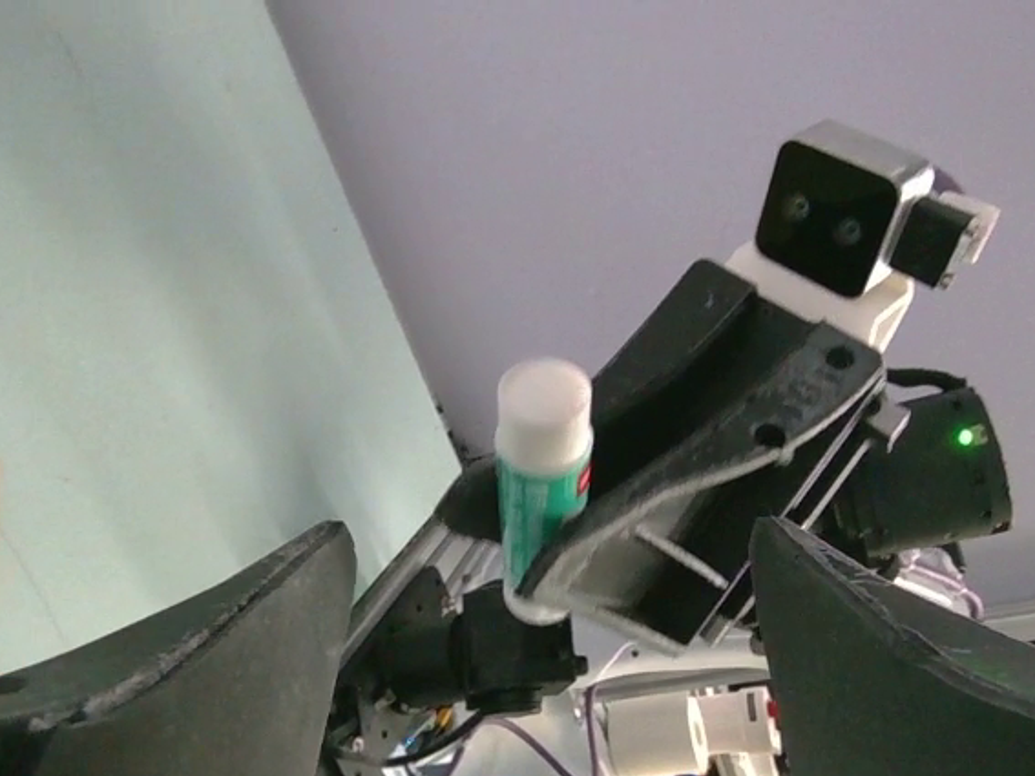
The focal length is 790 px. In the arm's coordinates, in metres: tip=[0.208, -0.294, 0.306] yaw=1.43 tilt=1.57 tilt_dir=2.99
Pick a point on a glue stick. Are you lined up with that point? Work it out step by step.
Glue stick: pixel (544, 468)
Spot straight below the gripper: left of the picture
Gap right in the picture ~ -0.008 m (measured parallel to the ground, though from here the point appears right of the landing spot)
Gap up in the picture ~ 0.011 m
Picture right, in the arm's axes = (cos(yaw), sin(yaw)) = (cos(1.43), sin(1.43)) = (0.140, 0.990)
Picture up, in the arm's axes = (-sin(yaw), cos(yaw)) = (-0.990, 0.140)
Move = gap right * picture right + gap up * picture up = -0.008 * (0.140, 0.990) + 0.011 * (-0.990, 0.140) = (-0.012, -0.006) m
New position = tip + move = (0.208, -0.294) + (-0.012, -0.006) = (0.196, -0.300) m
Length of the move = sqrt((-0.012)**2 + (-0.006)**2) = 0.013 m
Lined up (within 0.02 m)? 0.013 < 0.02, so yes
